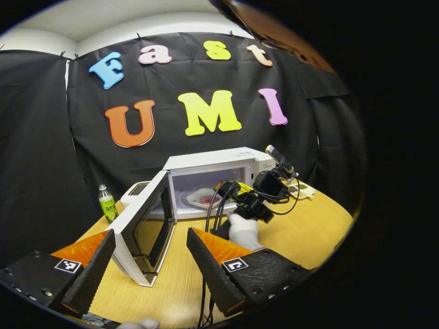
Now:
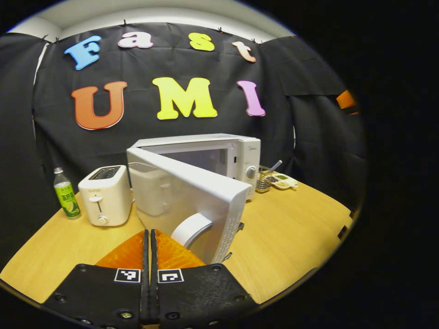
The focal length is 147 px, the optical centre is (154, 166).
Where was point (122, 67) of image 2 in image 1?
[148, 85]
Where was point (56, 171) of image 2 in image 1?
[101, 187]
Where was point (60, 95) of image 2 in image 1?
[95, 115]
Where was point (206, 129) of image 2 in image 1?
[231, 143]
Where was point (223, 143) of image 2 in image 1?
[241, 162]
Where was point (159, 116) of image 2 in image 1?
[187, 132]
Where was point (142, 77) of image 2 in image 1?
[168, 94]
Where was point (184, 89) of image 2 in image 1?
[208, 103]
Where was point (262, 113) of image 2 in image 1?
[285, 121]
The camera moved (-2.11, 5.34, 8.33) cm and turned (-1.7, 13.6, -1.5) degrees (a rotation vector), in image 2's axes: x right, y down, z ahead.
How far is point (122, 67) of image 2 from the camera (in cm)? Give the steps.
In image 1: (148, 85)
Lens distortion: too large to triangulate
Depth ≈ 61.9 cm
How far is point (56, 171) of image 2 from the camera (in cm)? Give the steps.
In image 1: (101, 187)
Lens distortion: too large to triangulate
Depth ≈ 38.0 cm
